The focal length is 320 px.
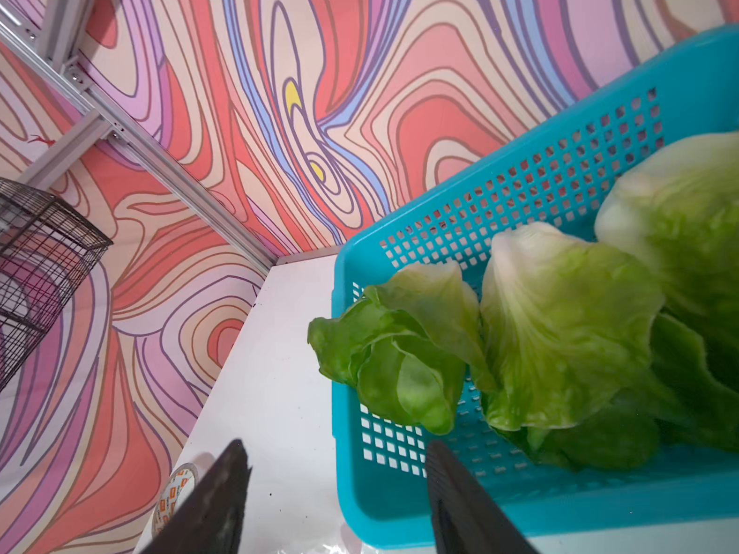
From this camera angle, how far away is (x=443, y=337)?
217mm

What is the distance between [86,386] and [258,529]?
342 millimetres

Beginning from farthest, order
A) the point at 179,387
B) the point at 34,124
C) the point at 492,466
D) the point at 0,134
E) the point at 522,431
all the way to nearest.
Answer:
the point at 179,387
the point at 34,124
the point at 0,134
the point at 492,466
the point at 522,431

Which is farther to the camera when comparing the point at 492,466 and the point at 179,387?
the point at 179,387

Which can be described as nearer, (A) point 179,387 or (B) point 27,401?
(B) point 27,401

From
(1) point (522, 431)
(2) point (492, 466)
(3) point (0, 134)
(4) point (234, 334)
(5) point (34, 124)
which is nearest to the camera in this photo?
(1) point (522, 431)

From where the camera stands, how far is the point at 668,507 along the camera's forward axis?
5.58 inches

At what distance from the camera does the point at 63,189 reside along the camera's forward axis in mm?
426

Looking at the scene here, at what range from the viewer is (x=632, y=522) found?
145 mm

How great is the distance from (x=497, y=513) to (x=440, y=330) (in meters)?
0.154

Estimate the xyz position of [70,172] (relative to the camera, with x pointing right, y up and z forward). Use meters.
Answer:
(-0.461, 0.150, 0.434)

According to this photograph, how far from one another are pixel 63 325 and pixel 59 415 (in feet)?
0.397

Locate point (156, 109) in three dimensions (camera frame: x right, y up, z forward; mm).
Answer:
(-339, 248, 464)

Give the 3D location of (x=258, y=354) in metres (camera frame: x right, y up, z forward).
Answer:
(-0.193, -0.124, 0.521)

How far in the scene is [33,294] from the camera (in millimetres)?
377

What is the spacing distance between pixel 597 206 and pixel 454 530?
1.093 ft

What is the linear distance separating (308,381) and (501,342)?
28.0 centimetres

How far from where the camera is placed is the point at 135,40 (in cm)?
38.3

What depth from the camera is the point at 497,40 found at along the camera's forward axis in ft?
0.995

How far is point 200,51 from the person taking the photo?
1.235 feet

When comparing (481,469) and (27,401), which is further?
(27,401)

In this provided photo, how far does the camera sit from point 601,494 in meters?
0.153

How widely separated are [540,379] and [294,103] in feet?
1.282
